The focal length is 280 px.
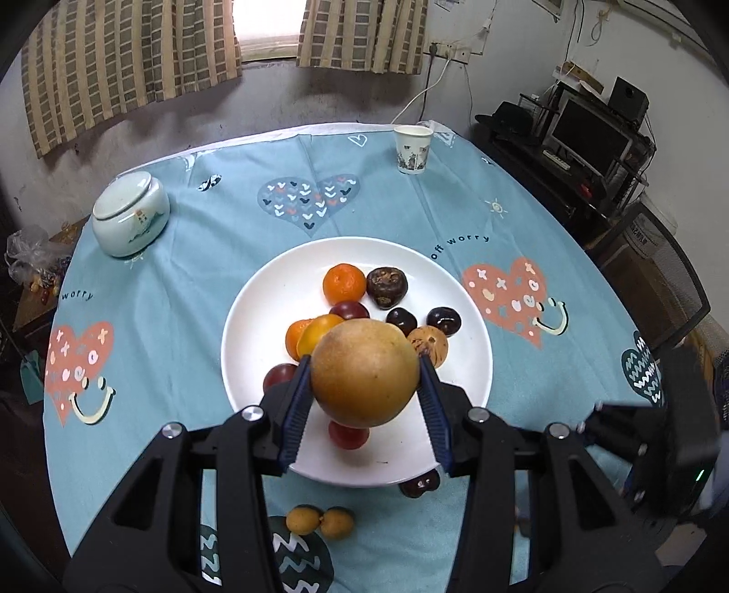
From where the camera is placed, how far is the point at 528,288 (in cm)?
34.9

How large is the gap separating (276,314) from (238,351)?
0.190 feet

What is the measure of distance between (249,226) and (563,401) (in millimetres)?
465

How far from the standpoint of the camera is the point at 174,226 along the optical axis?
1.127 ft

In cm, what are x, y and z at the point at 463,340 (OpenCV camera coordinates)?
(10.3, 5.3, 27.6)

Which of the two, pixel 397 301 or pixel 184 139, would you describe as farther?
pixel 184 139

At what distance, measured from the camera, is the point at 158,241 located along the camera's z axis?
12.62 inches

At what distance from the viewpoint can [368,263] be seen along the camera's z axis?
31.8 cm

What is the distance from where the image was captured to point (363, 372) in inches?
3.77

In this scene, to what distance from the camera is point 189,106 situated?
0.69 meters

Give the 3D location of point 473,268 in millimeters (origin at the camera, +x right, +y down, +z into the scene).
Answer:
(146, -28, 356)

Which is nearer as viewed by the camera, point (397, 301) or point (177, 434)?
point (177, 434)

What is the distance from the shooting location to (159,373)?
0.22 metres

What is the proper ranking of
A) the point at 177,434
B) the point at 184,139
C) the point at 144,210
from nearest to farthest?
1. the point at 177,434
2. the point at 144,210
3. the point at 184,139

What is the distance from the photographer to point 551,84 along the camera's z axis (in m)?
1.02

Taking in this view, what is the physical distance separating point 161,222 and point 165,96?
22.66 inches

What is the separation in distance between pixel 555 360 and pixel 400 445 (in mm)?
227
